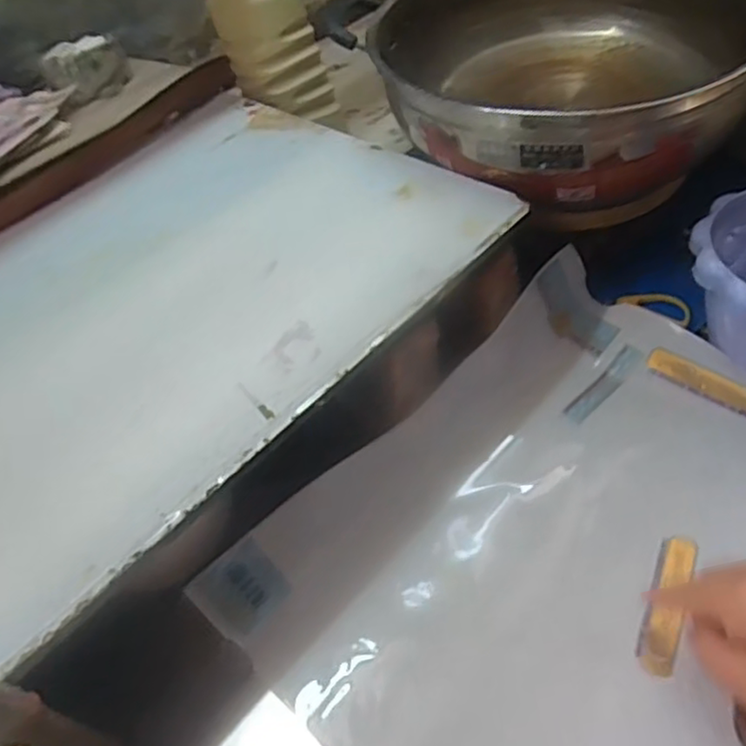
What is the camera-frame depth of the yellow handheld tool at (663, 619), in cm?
43.2
